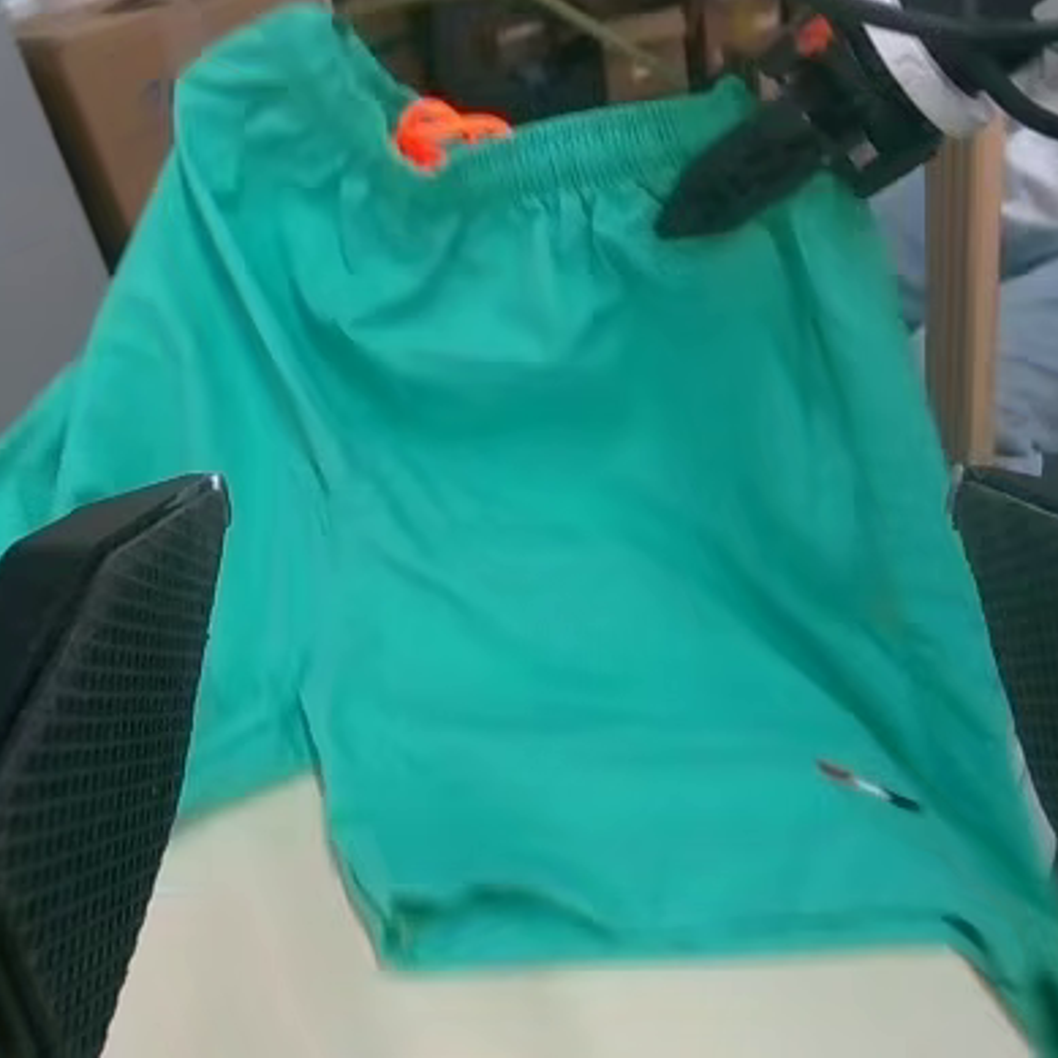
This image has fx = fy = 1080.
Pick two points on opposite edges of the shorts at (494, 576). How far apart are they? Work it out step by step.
True span ≈ 28.8 cm
Endpoints: (426, 968), (575, 116)
Span in pixels = √((575 − 426)² + (968 − 116)²) = 865 px
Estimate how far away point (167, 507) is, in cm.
9.1
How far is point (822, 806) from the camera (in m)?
0.338
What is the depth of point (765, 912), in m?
0.310
